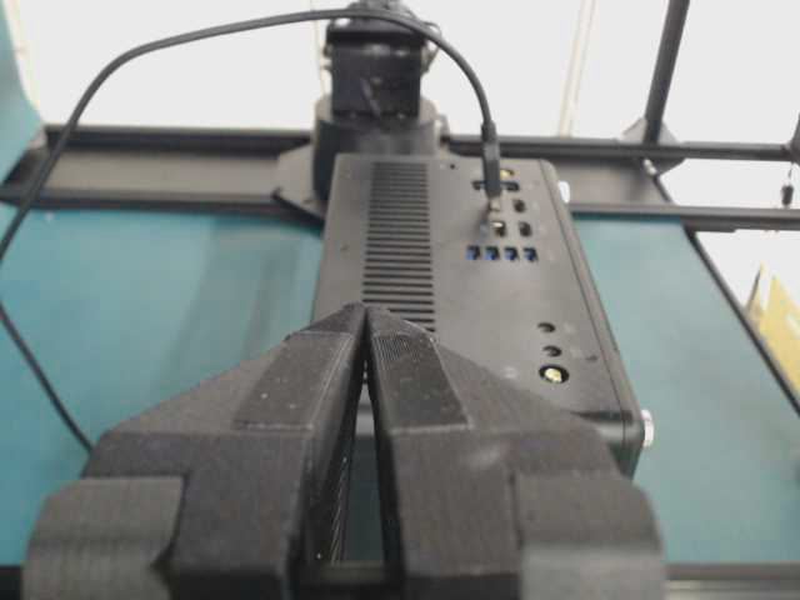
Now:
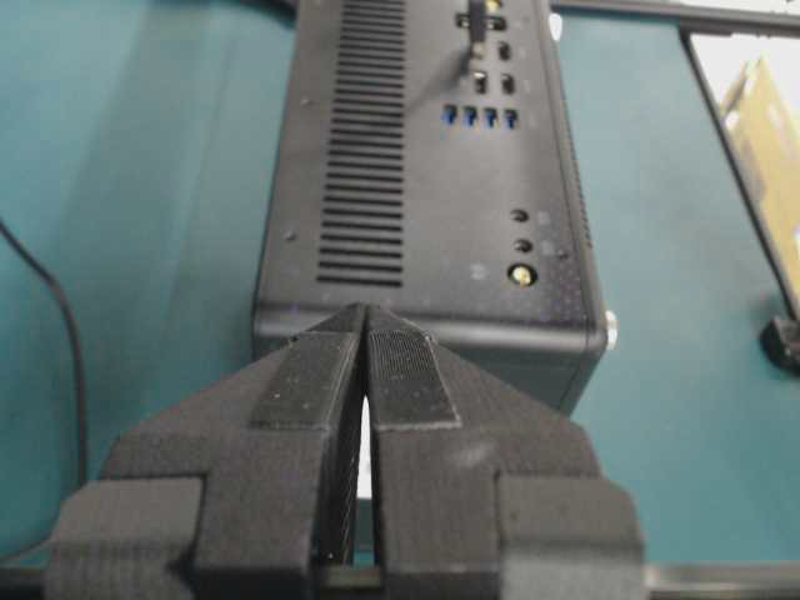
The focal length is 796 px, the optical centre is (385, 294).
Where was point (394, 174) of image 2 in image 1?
[425, 298]
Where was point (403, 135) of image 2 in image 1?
[431, 269]
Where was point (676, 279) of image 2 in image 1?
[717, 443]
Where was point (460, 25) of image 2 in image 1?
[478, 189]
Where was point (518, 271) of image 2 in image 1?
[549, 371]
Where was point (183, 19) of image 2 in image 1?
[226, 236]
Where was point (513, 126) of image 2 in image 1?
[532, 261]
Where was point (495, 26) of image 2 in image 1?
[509, 189]
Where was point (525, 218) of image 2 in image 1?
[552, 329]
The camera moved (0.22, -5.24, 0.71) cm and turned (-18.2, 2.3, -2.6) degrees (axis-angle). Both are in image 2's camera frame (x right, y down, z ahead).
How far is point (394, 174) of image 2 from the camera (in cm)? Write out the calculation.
Match in image 1: (425, 298)
Lens distortion: small
With the camera's turn undone = (425, 298) rotated by (18.2, -2.3, 2.6) degrees = (400, 38)
Disparity in y = 38 - 174 = -136 px
Pixels from centre = 38 - 294 = -256 px
Depth = (focal length · move down - pixels from centre · move ahead) / disparity = (796 · (-5.24) - (-256) · 0.71) / (-136) = (-4171.04 - (-181.76)) / (-136) = -3989.28 / (-136) = 29.3 cm
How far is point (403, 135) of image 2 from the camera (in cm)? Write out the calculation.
Match in image 1: (431, 269)
Lens distortion: small
With the camera's turn undone = (431, 269) rotated by (18.2, -2.3, 2.6) degrees = (408, 6)
Disparity in y = 6 - 135 = -129 px
Pixels from centre = 6 - 294 = -288 px
Depth = (focal length · move down - pixels from centre · move ahead) / disparity = (796 · (-5.24) - (-288) · 0.71) / (-129) = (-4171.04 - (-204.48)) / (-129) = -3966.56 / (-129) = 30.7 cm
